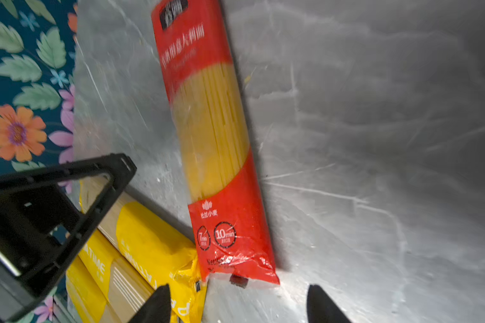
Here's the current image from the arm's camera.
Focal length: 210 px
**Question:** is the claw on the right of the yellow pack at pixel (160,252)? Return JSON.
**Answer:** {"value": true}

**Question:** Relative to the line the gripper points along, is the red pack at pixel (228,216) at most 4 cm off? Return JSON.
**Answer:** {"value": true}

